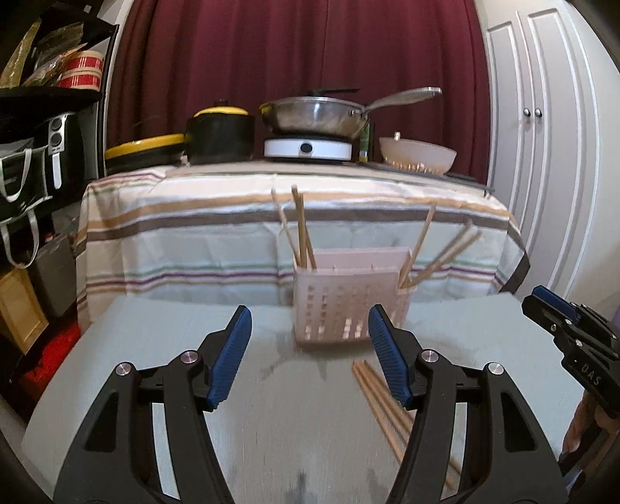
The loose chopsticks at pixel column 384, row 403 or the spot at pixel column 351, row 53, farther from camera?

the spot at pixel column 351, row 53

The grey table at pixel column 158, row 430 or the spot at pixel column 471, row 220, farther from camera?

the spot at pixel column 471, row 220

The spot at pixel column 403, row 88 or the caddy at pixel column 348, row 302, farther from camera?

the spot at pixel column 403, row 88

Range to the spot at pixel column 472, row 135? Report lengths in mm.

770 millimeters

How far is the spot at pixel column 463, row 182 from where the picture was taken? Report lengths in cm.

56.9 centimeters

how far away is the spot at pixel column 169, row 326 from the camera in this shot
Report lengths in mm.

367 millimeters

